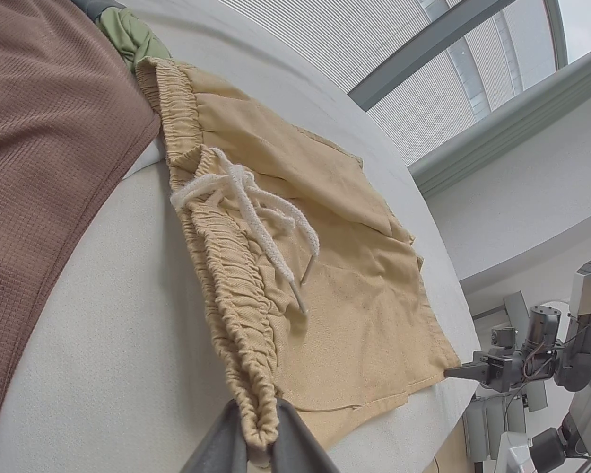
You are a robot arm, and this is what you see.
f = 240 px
How far back from the lens is the spot at (349, 388)? (Unit: inches)
The depth is 7.6 inches.

Identify the one closer to the camera: the spot at (62, 334) or the spot at (367, 121).
The spot at (62, 334), I think.

Depth-wise, the spot at (196, 162) or the spot at (210, 270): which comes first?
the spot at (210, 270)

Camera distance of the spot at (330, 390)? (Unit: inches)
It's 6.9 inches away.

Give the depth of the spot at (148, 369) relative to the camera. (Unit: inches)
Approximately 4.0 inches.

